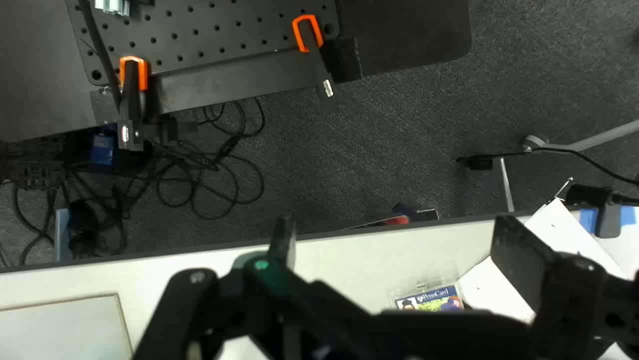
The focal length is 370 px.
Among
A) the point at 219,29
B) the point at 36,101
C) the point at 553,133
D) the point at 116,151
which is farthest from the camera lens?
the point at 553,133

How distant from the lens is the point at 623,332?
0.369 ft

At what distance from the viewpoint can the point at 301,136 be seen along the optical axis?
120.2cm

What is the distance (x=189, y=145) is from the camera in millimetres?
1233

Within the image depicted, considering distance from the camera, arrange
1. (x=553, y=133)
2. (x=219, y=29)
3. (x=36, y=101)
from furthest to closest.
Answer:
(x=553, y=133), (x=36, y=101), (x=219, y=29)

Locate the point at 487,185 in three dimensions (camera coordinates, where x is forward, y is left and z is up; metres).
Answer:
(1.230, -0.561, -0.017)

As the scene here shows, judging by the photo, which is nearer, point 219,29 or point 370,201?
point 219,29

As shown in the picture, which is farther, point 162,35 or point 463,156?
point 463,156

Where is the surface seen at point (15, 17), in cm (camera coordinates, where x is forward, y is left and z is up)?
(44.1, 36.7, 19.6)

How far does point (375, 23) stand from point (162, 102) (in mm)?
280

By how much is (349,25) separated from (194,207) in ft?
3.265

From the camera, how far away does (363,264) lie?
51.9cm

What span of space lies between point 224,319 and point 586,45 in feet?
4.632

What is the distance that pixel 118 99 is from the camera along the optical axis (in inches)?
16.47

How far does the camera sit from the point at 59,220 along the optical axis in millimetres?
1187

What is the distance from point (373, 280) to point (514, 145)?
36.23 inches

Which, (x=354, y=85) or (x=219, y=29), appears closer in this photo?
(x=219, y=29)

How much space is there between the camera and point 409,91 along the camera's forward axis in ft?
3.818

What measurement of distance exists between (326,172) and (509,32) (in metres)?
0.708

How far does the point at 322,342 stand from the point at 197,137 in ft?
4.047

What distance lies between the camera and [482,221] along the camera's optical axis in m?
0.508

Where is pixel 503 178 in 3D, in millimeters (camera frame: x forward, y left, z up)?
(1140, -570, 6)

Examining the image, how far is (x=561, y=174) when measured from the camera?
1218 mm
